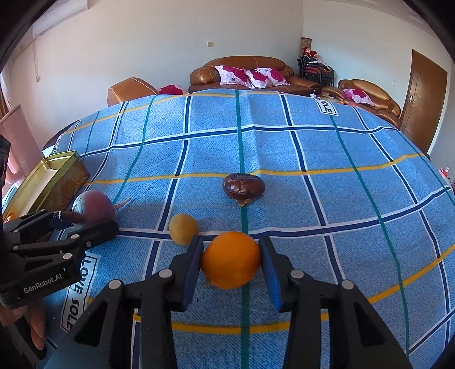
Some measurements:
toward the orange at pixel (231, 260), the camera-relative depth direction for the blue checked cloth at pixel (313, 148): closer
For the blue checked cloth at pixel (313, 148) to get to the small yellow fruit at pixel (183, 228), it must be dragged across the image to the left.
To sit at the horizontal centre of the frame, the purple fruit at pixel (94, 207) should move right.
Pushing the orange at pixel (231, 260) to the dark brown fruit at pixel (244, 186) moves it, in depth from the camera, farther
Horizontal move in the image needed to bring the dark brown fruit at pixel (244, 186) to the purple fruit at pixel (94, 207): left.
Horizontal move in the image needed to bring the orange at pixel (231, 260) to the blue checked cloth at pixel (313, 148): right.
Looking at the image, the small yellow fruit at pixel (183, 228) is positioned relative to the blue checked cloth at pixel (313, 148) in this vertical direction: down.
